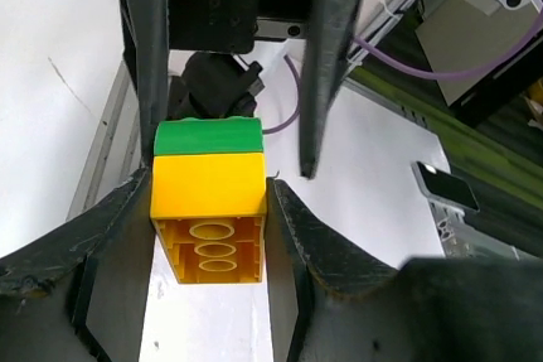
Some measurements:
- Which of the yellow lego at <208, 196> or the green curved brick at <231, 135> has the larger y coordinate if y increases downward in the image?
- the yellow lego
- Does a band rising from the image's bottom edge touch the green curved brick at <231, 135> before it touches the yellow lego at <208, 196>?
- no
